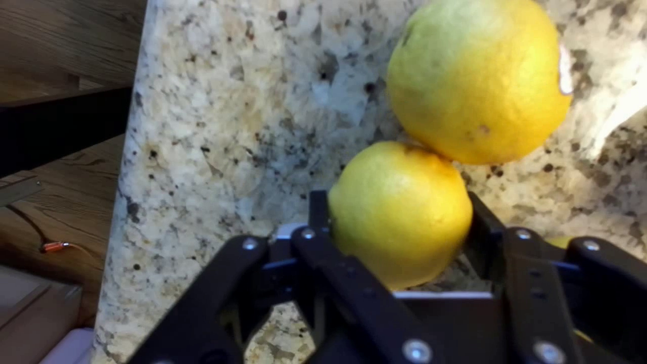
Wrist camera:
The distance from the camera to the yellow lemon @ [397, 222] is 5.2 in.
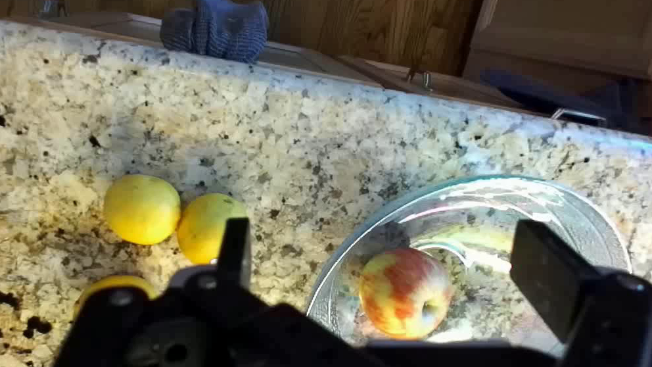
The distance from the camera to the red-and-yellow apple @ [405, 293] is 16.2 in.
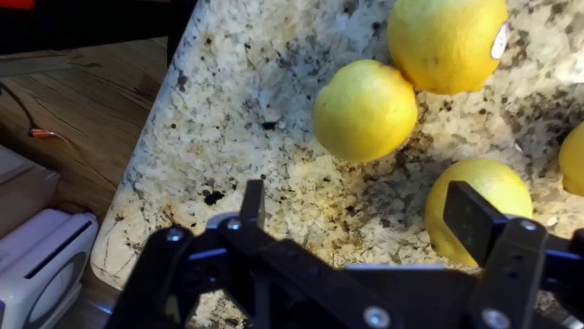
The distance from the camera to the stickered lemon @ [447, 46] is 6.7 in.
